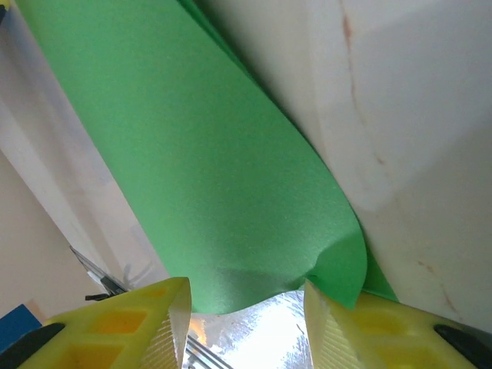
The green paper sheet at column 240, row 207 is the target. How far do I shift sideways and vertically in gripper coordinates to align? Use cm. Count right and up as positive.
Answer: [-0.3, 2.5]
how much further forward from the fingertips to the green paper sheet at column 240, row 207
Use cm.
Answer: 1.0
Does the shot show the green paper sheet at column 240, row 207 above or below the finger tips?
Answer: Above
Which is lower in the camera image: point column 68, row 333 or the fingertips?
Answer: Point column 68, row 333
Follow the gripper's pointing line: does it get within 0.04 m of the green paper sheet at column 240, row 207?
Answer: Yes
